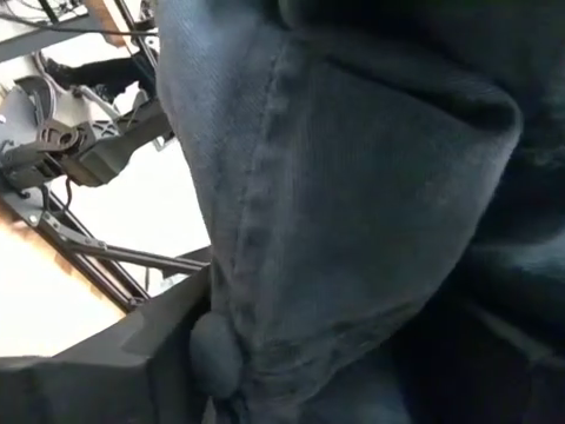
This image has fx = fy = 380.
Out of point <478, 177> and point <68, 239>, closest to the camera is point <478, 177>.
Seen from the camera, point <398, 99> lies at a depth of 60 mm.
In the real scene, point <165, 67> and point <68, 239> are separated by 621 mm, point to point.
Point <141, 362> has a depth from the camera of 55 mm.
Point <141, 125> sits 527 mm from the camera.
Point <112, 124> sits 522 mm from the camera.
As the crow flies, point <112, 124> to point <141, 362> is 532 mm.
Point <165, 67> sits 74 mm from the camera.
